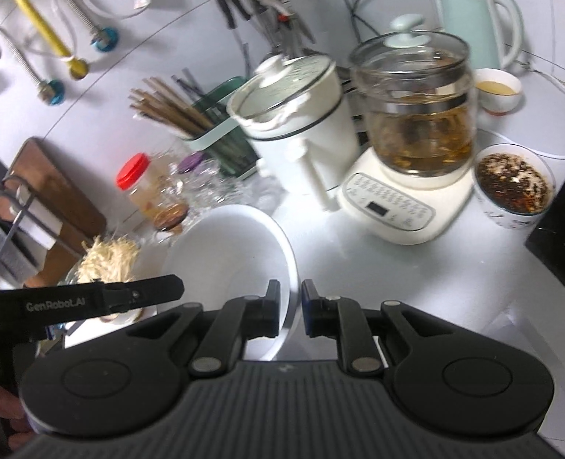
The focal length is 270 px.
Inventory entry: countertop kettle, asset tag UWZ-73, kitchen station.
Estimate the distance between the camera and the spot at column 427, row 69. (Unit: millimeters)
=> 197 millimeters
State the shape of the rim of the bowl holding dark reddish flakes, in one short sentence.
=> The rim is round.
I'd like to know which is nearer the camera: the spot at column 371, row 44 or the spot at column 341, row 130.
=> the spot at column 371, row 44
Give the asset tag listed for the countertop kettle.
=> Asset tag UWZ-73
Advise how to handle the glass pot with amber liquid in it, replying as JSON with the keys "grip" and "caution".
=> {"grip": "Hold it steadily and keep it level so the liquid does not spill", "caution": "Treat the glass as fragile and possibly hot"}
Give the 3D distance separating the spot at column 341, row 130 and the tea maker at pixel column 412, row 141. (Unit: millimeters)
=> 127 millimeters
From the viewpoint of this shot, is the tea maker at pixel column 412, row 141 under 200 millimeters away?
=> no
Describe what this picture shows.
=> A black gripper holds a white, round-faced object over a light kitchen counter crowded with pots, jars, bowls and utensils.
